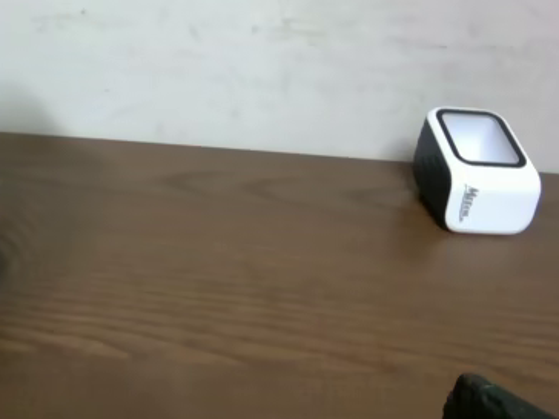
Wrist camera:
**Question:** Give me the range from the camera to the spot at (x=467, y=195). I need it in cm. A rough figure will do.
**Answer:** approximately 49 centimeters

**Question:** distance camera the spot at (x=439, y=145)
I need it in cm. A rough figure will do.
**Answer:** approximately 51 centimeters

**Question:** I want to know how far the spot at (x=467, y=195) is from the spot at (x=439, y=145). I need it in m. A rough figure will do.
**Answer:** approximately 0.06 meters

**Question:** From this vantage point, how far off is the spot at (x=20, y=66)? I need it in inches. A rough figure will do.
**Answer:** approximately 21 inches

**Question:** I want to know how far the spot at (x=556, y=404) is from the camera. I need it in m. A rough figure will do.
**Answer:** approximately 0.34 meters

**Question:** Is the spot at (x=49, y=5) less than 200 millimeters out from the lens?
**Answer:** no

